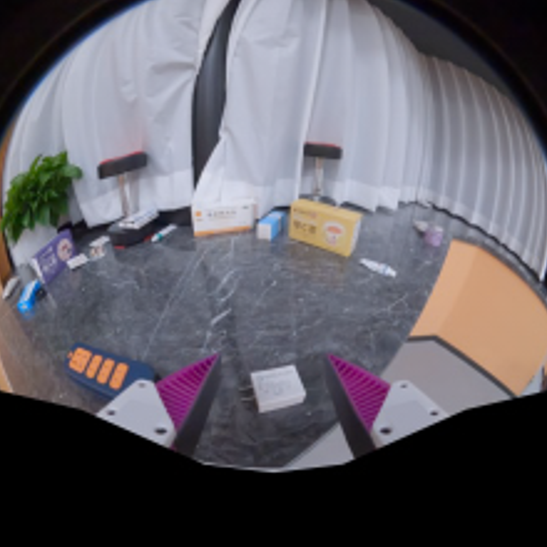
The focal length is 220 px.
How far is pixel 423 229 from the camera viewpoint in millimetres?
712

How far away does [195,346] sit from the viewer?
0.28 metres

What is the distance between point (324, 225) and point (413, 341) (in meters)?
1.40

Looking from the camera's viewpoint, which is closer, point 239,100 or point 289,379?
point 289,379

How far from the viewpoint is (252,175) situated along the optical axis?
0.58 meters

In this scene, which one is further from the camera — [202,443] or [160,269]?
[160,269]

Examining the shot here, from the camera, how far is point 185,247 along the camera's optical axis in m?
0.53

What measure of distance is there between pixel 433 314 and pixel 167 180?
1667 millimetres

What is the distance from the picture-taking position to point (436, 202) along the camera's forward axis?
1307mm

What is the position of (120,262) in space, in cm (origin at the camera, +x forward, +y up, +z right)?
(46.0, 3.0, -39.5)

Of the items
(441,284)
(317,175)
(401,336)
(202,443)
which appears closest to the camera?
(202,443)

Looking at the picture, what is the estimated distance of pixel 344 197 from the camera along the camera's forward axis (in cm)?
87.6

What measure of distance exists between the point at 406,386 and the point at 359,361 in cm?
19.5

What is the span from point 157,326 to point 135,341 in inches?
1.83

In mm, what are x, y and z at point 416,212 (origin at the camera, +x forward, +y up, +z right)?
(1043, 361, 842)

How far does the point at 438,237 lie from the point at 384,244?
11.01 inches

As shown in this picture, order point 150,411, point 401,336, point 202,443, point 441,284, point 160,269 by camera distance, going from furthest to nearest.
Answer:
point 441,284 → point 160,269 → point 401,336 → point 202,443 → point 150,411

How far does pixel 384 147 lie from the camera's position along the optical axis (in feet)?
2.30

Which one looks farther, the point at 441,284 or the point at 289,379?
the point at 441,284

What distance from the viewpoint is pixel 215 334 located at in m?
0.30

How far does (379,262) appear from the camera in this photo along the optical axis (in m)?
0.51

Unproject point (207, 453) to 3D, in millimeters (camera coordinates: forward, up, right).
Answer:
(156, -186, -68)

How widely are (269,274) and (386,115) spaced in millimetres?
820
